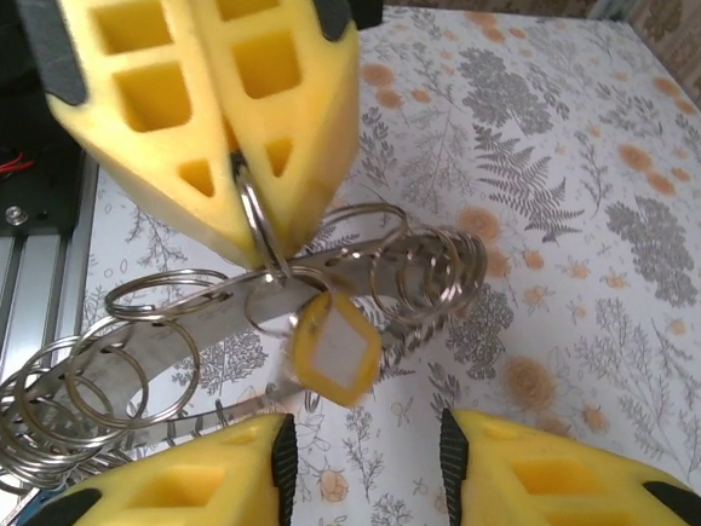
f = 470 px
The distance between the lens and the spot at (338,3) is 7.9 cm.
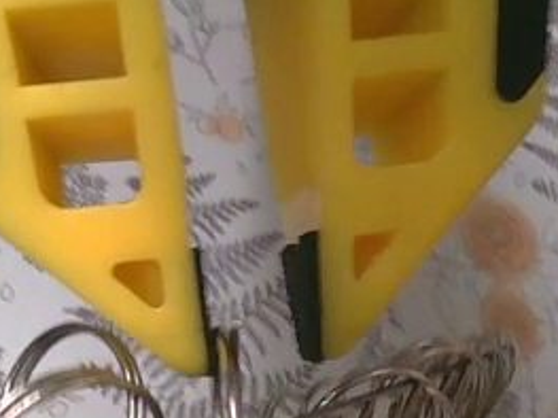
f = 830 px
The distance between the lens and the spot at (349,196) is 9.0 cm.
